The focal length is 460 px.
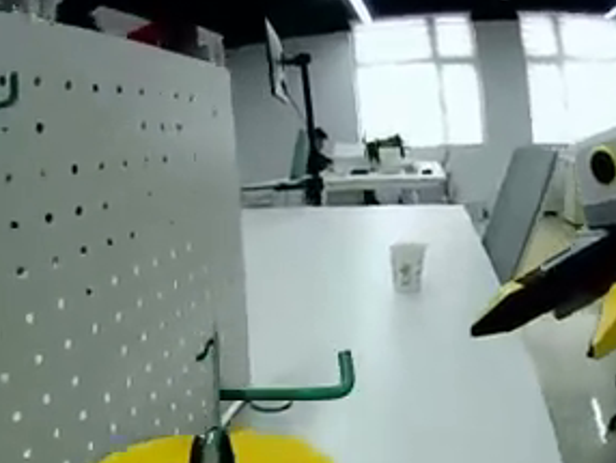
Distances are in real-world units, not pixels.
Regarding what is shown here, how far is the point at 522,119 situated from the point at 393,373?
5708 millimetres

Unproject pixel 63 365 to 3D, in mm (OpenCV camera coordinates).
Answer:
(-141, 81, 233)

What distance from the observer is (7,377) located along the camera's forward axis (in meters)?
0.192

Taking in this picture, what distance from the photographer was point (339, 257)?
116.0cm

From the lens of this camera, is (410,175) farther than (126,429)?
Yes

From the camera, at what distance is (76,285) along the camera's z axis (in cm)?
24.7

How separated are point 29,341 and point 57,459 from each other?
0.083m

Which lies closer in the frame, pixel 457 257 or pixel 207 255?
pixel 207 255

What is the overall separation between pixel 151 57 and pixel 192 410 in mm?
313

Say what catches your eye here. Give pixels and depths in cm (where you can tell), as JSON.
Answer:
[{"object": "white table", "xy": [412, 384], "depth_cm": 53.1}, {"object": "green hook", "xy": [287, 388]}, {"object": "paper cup", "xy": [408, 265], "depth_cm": 86.3}]

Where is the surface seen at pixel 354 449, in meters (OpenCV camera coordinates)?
(0.054, 0.211, 0.412)

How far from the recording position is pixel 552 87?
5138 millimetres

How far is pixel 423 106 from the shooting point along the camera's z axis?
218.03 inches

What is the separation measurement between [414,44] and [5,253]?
599.2 cm

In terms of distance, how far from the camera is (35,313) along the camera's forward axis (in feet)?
0.699

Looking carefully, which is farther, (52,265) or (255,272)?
(255,272)

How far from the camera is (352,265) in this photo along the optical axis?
1071 millimetres

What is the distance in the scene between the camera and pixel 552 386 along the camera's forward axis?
1884 mm
